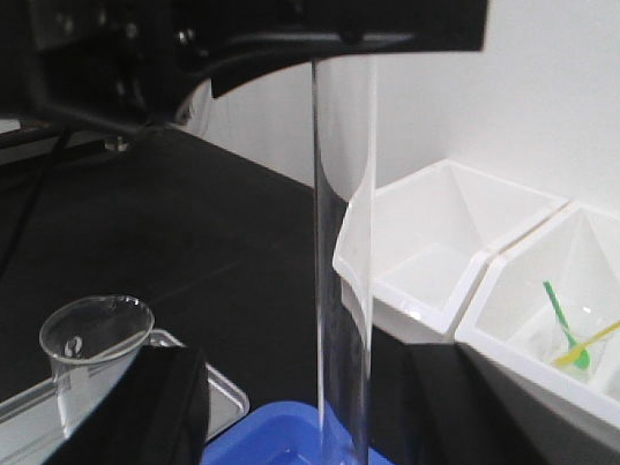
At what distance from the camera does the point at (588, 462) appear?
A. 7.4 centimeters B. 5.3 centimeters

A

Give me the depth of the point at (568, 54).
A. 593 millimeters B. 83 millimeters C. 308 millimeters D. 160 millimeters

A

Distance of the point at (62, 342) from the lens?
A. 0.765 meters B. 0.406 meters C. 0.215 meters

B

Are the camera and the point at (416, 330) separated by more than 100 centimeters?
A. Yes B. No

B

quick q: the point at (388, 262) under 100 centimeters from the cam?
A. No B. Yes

B

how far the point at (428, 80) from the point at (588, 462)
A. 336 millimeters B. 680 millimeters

B

